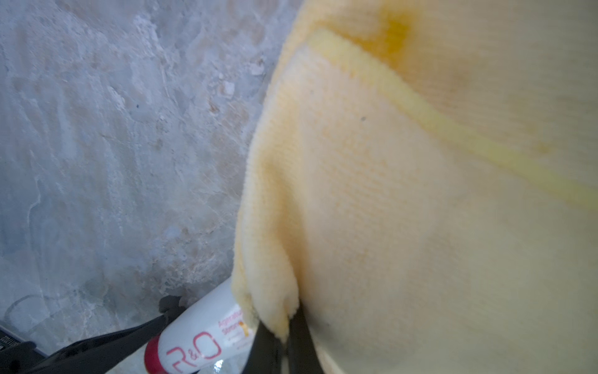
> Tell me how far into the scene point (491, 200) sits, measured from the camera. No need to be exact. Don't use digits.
Seven centimetres.
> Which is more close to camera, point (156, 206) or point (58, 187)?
Point (156, 206).
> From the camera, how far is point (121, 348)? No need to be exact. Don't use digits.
Twelve centimetres.
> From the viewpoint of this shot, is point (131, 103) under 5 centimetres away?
Nope.
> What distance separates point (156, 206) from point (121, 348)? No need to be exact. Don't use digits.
Eight centimetres.
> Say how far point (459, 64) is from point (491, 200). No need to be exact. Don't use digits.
Four centimetres.
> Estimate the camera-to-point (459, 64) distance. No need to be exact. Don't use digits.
Six centimetres.
